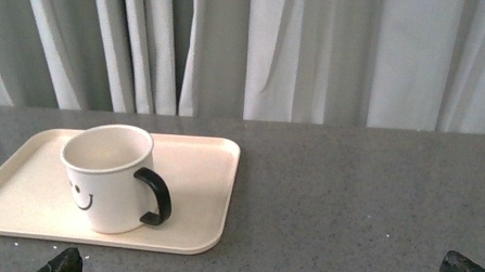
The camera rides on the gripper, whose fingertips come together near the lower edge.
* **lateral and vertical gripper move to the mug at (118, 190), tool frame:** 112 mm left, then 159 mm down
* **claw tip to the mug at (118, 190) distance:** 335 mm
